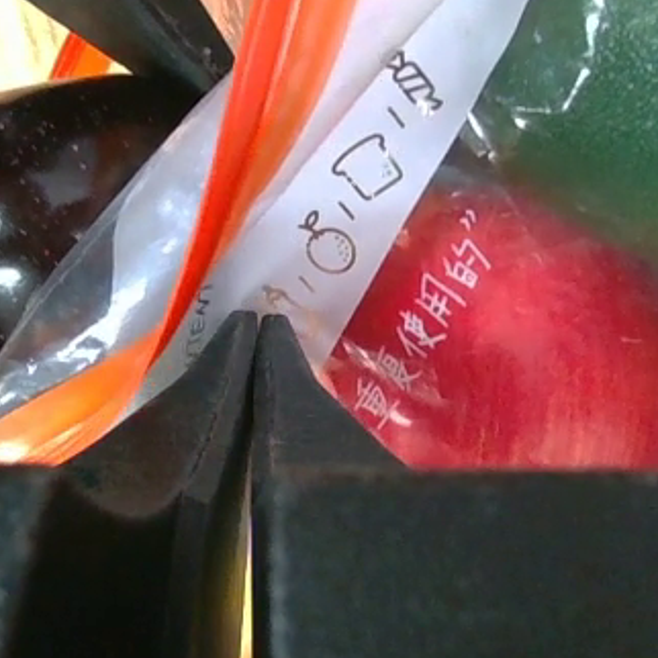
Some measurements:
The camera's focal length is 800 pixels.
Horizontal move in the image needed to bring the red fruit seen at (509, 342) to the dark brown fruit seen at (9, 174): left.
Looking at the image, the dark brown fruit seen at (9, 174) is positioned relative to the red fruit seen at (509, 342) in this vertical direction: up.
